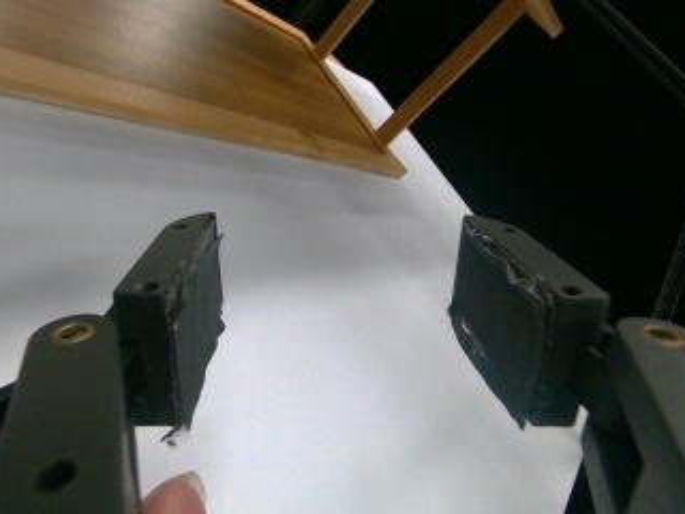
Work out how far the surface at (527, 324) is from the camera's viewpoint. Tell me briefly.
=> Approximately 3.4 in.
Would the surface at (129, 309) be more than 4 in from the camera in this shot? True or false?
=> false
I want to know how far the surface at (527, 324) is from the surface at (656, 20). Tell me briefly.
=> The distance is about 51.1 in.
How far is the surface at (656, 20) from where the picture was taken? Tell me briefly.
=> Its depth is about 42.1 in.
